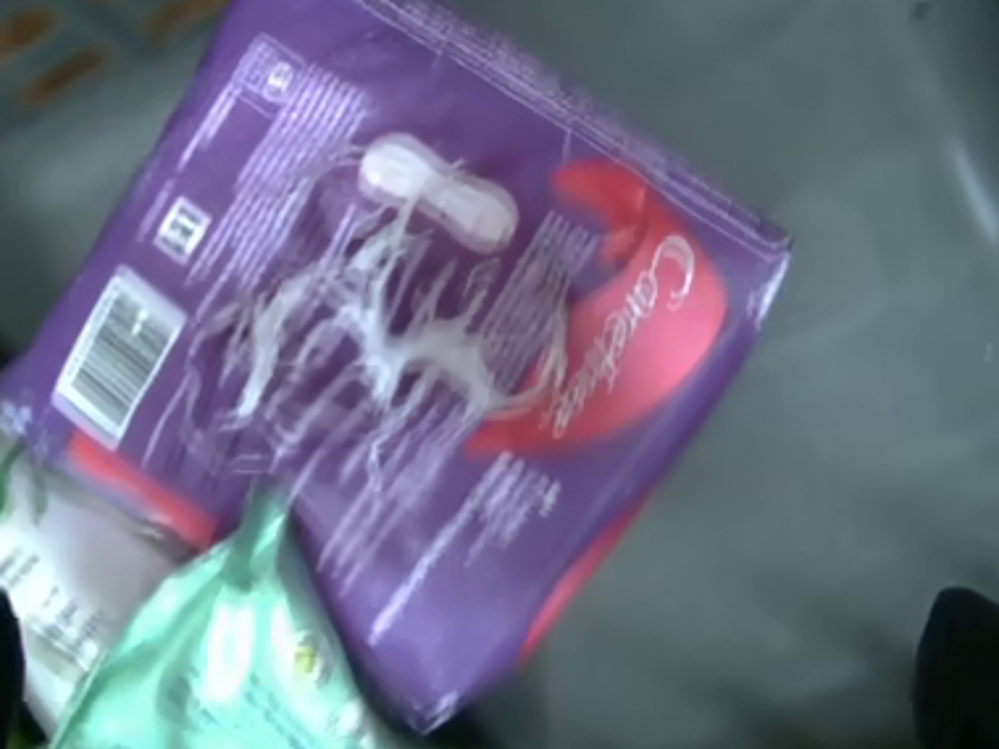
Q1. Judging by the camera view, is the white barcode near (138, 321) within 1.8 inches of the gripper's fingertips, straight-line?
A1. No

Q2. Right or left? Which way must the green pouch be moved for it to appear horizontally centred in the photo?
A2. Right

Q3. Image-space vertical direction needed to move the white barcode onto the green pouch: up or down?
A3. Down

